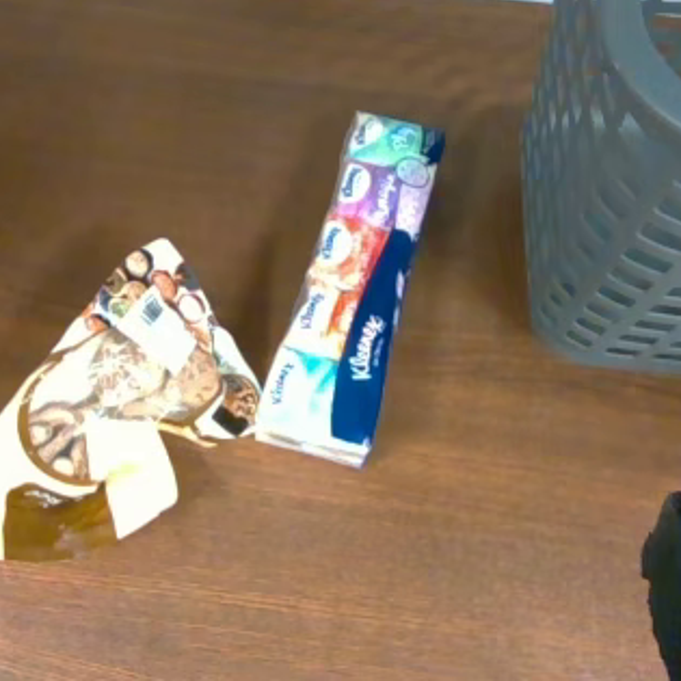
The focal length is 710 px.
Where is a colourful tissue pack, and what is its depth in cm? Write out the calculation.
Pixel: (325, 381)
Endpoints: (308, 275), (400, 298)
Size in the image = sqrt((400 - 308)^2 + (298 - 275)^2) = 95 px
True size: about 6.4 cm
Distance from the camera = focal length * true size / size in the image = 710 * 6.4 / 95 = 47.8 cm
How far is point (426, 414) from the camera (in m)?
0.491
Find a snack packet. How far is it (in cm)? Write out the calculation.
Pixel: (57, 483)
Endpoints: (3, 558), (211, 315)
Size in the image = sqrt((211 - 3)^2 + (558 - 315)^2) = 320 px
True size: about 19.1 cm
Distance from the camera = focal length * true size / size in the image = 710 * 19.1 / 320 = 42.4 cm
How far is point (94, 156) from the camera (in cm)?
60.0
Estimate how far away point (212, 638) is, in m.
0.422
